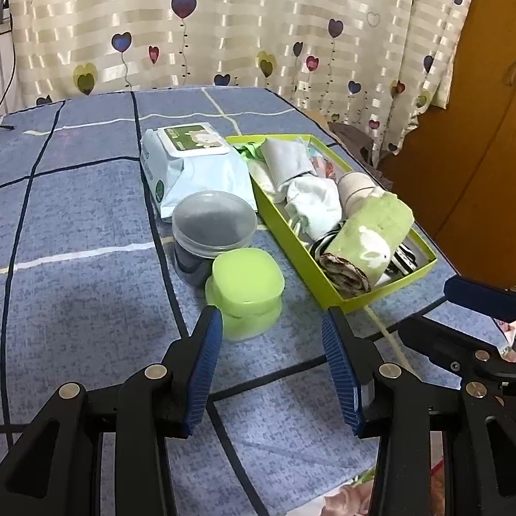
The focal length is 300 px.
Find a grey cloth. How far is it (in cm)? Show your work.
Pixel: (286, 158)
Endpoints: (268, 167), (306, 153)
Size in the image = sqrt((306 - 268)**2 + (167 - 153)**2) = 40 px
True size ~ 4.7 cm
Depth = focal length * true size / size in the image = 300 * 4.7 / 40 = 35.2 cm
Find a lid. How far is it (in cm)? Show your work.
Pixel: (248, 277)
Endpoints: (214, 287), (282, 274)
Size in the image = sqrt((282 - 214)**2 + (287 - 274)**2) = 69 px
True size ~ 4.8 cm
Depth = focal length * true size / size in the image = 300 * 4.8 / 69 = 20.9 cm
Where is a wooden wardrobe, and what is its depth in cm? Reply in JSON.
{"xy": [499, 174], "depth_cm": 75.3}
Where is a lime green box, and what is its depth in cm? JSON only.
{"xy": [307, 268], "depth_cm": 27.1}
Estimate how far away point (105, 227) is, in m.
0.278
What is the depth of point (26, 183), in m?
0.294
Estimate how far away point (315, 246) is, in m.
0.292
